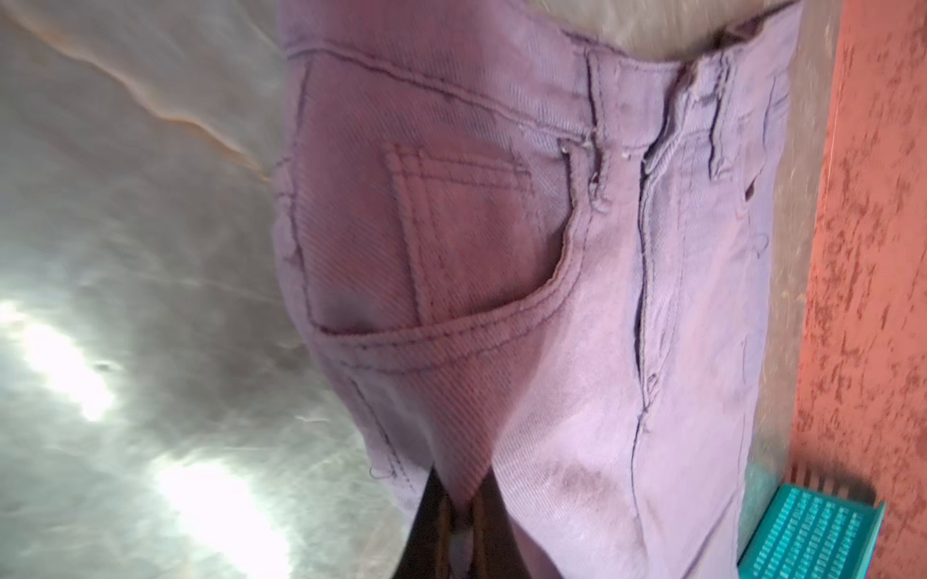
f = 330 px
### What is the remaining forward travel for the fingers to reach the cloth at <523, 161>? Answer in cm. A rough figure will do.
7

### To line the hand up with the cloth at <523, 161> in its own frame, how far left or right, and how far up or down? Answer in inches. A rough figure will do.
right: 1, up: 3

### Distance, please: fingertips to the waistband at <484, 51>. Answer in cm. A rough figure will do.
13

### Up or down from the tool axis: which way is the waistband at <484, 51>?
up

